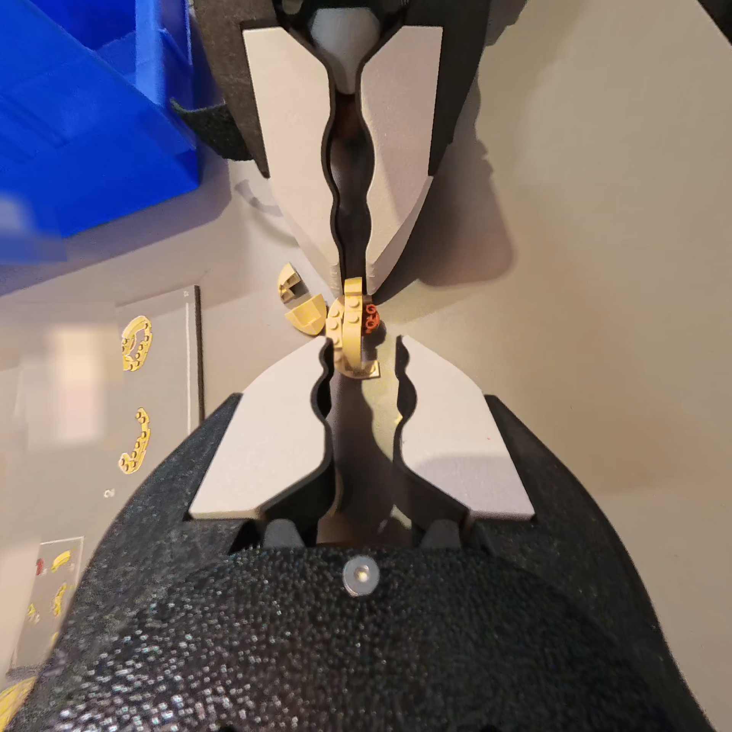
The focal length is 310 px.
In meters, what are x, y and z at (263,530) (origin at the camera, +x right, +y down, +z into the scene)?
(-0.021, 0.034, 0.063)

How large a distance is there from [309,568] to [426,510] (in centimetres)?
3.0

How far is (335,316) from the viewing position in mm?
151

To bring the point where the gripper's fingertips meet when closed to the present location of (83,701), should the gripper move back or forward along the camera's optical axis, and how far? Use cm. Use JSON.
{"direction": "back", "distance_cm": 10.6}

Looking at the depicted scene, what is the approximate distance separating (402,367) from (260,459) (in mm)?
61

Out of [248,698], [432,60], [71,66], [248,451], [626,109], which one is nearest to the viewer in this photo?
[248,698]

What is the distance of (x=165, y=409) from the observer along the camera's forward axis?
16.7 cm

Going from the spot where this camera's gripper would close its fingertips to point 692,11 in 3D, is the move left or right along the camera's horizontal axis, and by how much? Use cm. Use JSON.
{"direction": "right", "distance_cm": 17.1}

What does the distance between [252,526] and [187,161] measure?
22.4cm

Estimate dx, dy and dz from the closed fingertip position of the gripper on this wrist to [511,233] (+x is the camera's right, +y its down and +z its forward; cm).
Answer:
(7.3, -5.5, 1.0)

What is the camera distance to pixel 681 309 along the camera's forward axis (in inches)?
5.08

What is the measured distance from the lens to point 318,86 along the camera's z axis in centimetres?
10.6

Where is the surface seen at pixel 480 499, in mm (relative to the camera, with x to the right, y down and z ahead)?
(24, 28, 64)

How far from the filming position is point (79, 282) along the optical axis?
0.206 m

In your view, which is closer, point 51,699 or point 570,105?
point 51,699

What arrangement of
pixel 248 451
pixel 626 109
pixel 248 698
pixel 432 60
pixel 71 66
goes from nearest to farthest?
pixel 248 698, pixel 248 451, pixel 432 60, pixel 71 66, pixel 626 109

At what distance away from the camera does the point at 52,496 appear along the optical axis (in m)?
0.169

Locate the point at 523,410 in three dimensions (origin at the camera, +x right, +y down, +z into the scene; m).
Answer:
(0.068, 0.019, 0.132)

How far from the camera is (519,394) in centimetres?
13.4

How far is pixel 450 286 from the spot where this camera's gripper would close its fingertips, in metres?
0.052

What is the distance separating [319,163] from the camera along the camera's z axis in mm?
116

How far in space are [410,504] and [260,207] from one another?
191 mm

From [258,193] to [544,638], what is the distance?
0.228 meters

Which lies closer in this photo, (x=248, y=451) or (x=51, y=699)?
(x=51, y=699)

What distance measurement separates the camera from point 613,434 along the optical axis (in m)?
0.124

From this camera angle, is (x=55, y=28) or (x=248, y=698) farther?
(x=55, y=28)

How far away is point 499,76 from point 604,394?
0.185 meters
